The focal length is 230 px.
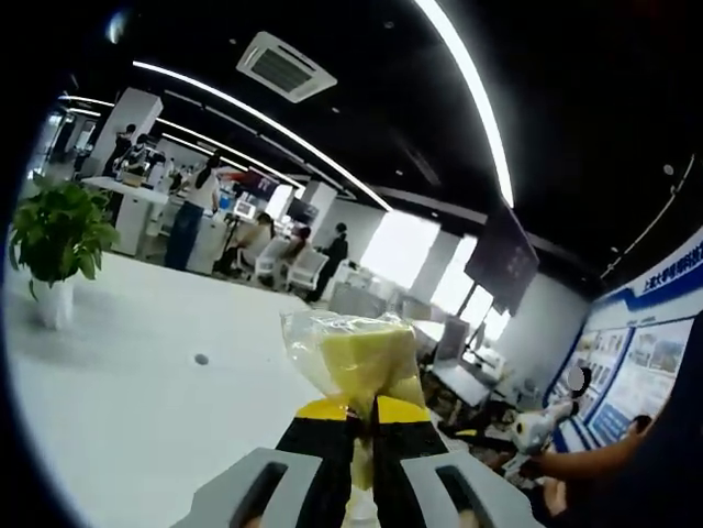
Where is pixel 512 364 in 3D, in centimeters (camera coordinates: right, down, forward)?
(261.0, 138.1, 332.1)

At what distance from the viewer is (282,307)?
104.0 centimetres

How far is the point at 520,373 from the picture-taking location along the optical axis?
3.197 meters

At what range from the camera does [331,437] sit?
0.241 feet

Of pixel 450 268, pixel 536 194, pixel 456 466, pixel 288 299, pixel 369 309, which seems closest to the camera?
pixel 456 466

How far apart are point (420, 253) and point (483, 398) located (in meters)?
4.273

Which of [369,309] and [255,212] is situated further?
[255,212]

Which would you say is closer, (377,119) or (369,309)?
(369,309)

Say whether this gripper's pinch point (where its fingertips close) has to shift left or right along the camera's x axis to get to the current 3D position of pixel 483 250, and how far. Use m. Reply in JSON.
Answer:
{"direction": "right", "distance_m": 0.434}

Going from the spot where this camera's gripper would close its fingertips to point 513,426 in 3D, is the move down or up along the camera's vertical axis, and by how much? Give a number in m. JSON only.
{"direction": "down", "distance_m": 0.228}

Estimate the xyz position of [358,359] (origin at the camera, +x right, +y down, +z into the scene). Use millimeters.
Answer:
(-3, 35, 108)

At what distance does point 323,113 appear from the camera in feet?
8.447

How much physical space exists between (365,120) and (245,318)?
288.1 centimetres

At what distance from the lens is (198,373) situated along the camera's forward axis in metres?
0.405

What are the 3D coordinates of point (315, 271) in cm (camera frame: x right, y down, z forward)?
(-66.1, -20.3, 312.5)

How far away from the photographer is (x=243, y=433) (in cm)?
33.9

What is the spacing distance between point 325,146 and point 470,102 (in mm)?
2894

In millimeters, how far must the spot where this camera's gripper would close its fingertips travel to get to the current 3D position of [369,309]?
1543

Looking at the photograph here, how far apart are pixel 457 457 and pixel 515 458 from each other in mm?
421

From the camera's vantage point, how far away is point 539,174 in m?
1.734

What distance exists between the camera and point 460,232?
450.0 cm

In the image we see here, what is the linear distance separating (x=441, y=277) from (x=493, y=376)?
321.5cm

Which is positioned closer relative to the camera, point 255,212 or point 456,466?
point 456,466

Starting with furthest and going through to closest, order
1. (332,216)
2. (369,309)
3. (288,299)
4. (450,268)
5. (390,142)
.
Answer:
(332,216) → (450,268) → (390,142) → (369,309) → (288,299)

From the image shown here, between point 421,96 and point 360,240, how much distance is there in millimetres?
4161

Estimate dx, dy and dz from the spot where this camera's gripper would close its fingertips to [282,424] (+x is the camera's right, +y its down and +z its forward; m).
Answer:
(-0.176, 0.252, 0.299)

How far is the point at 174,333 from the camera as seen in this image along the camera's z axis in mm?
452
